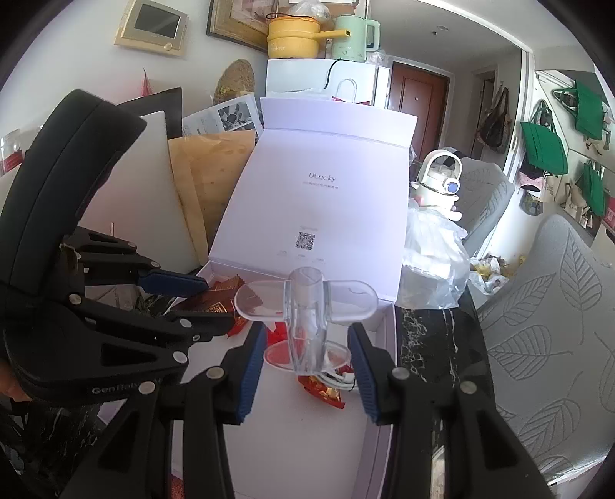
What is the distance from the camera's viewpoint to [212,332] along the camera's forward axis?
0.446 ft

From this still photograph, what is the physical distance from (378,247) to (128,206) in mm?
313

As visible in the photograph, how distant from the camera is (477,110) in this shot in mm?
1827

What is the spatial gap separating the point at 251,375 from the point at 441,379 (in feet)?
0.81

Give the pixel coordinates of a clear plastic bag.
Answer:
(431, 257)

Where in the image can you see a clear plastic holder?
[308,319]

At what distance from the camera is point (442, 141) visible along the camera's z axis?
288.1 centimetres

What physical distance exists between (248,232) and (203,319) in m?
0.16

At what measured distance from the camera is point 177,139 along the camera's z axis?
248mm

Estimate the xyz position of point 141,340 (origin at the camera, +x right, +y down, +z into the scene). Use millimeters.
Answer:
(-78, 35, 88)

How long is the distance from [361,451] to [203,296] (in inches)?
7.66

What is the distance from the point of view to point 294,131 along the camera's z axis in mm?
316

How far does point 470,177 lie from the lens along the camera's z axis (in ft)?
1.79

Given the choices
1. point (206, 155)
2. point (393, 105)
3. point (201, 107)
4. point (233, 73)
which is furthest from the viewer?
point (393, 105)

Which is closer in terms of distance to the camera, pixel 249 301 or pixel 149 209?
pixel 249 301

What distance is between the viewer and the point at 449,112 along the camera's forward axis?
2521mm

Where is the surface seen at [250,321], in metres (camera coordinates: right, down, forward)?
(-0.066, 0.067, 0.268)

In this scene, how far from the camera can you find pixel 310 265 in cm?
25.7

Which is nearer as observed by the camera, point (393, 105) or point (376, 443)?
point (376, 443)
